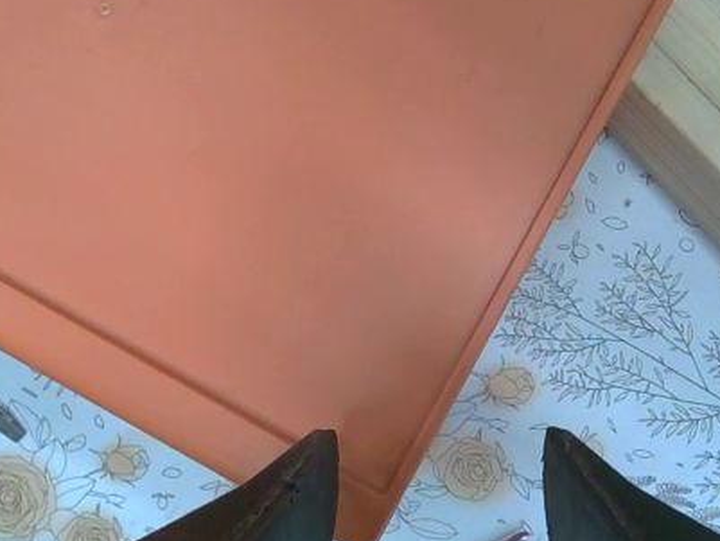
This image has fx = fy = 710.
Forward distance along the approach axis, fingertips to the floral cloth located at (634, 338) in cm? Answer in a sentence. To be level with the floral cloth, the gripper must still advance 11.8cm.
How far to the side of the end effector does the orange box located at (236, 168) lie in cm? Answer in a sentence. The arm's lateral step to align the jaws with the orange box is 4.7cm to the left.
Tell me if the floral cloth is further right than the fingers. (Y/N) Y
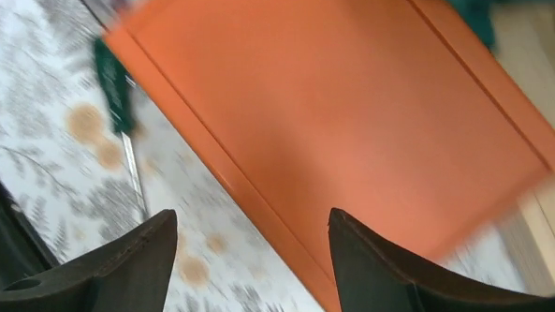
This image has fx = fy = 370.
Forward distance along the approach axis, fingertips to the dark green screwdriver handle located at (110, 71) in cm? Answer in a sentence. To be level with the dark green screwdriver handle located at (110, 71), the gripper must still advance 20.9cm.
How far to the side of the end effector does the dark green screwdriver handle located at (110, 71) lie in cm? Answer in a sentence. The arm's lateral step to align the jaws with the dark green screwdriver handle located at (110, 71) is 13.6cm to the left.
